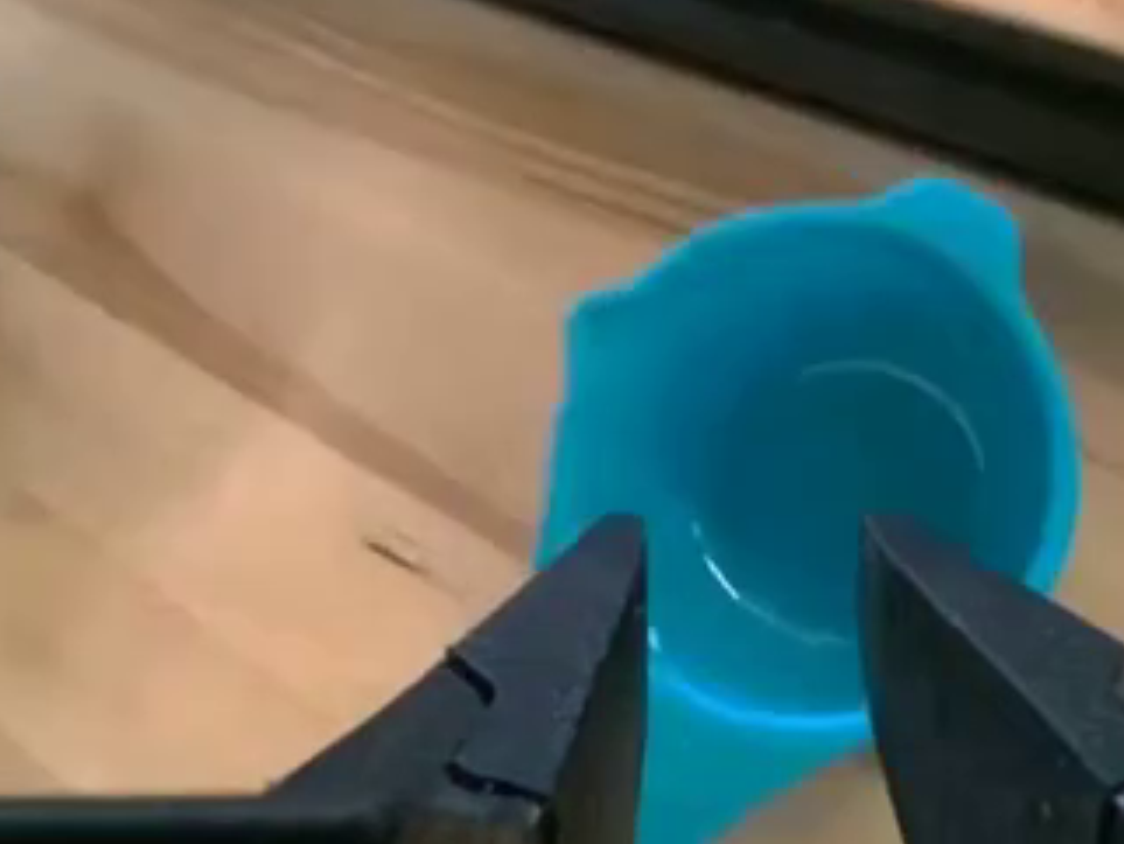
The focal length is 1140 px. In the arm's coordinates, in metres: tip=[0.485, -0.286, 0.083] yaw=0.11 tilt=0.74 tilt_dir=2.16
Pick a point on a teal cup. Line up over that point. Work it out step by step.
Teal cup: pixel (817, 492)
Spot straight below the gripper: (916, 611)
Error right in the picture: about -0.012 m
Error up in the picture: about 0.017 m
Picture right, in the arm's axes = (cos(yaw), sin(yaw)) = (cos(0.11), sin(0.11)) = (0.994, 0.110)
Picture up, in the arm's axes = (-sin(yaw), cos(yaw)) = (-0.110, 0.994)
Move = error right * picture right + error up * picture up = -0.012 * (0.994, 0.110) + 0.017 * (-0.110, 0.994) = (-0.014, 0.016) m
New position = tip + move = (0.485, -0.286) + (-0.014, 0.016) = (0.471, -0.270) m
Length of the move = sqrt((-0.014)^2 + 0.016^2) = 0.021 m
Lined up before the move (within 0.02 m)? 0.021 >= 0.02, so no
